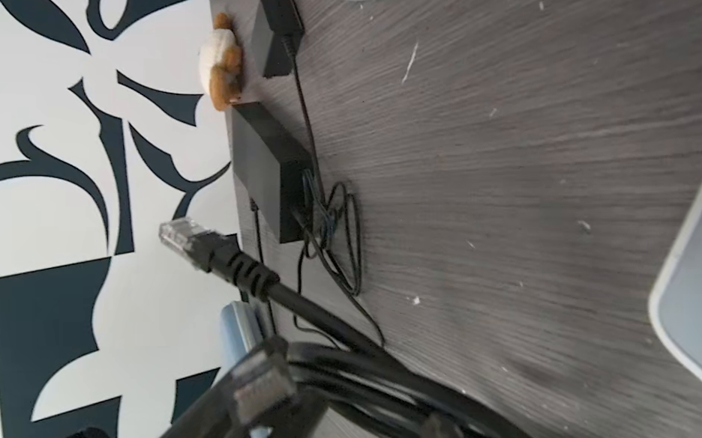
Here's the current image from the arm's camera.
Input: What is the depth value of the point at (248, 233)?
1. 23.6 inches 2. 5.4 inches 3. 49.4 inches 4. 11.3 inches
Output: 1.
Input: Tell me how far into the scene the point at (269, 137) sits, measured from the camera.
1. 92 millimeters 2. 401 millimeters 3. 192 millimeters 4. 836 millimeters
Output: 2.
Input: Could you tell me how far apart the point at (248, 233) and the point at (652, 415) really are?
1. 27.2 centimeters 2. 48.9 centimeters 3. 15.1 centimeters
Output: 2.
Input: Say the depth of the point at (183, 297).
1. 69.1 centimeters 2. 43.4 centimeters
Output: 1.
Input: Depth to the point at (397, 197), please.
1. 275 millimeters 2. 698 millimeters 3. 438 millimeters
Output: 1.
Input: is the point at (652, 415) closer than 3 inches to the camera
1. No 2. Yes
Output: 1.
